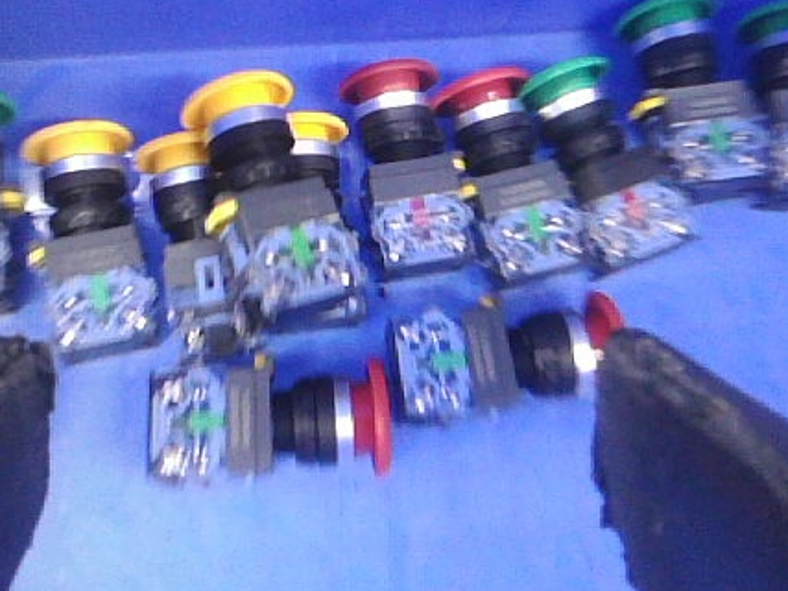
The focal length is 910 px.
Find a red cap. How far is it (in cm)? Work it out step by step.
Position in the image: (386, 76)
Edge pixels: (340, 88), (436, 69)
Size in the image = √((436 − 340)² + (88 − 69)²) = 98 px
Real size ≈ 3.5 cm
Depth = focal length × real size ÷ size in the image = 910 × 3.5 ÷ 98 = 32.5 cm
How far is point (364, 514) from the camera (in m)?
0.30
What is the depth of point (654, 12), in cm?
35.0
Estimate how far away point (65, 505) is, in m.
0.30
